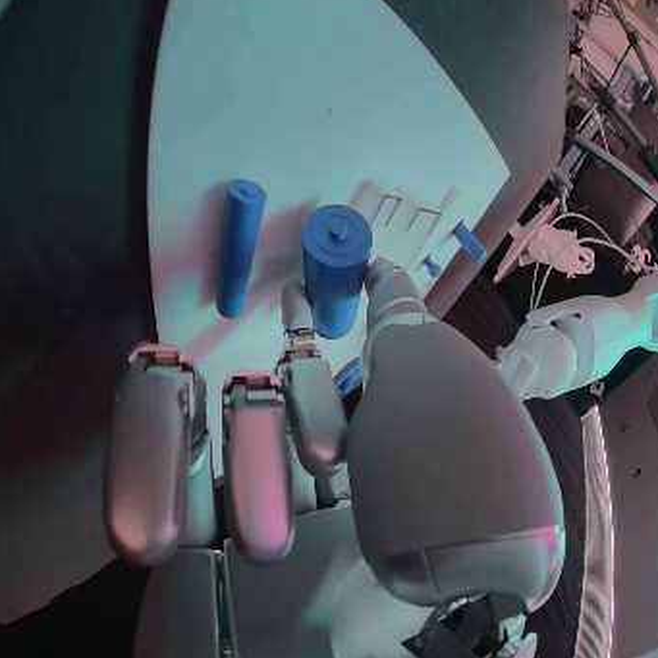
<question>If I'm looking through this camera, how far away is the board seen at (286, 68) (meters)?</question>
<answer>It's about 0.072 m away.</answer>
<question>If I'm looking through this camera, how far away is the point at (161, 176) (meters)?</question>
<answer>It's about 0.070 m away.</answer>
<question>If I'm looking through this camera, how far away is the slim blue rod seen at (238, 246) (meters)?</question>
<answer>It's about 0.093 m away.</answer>
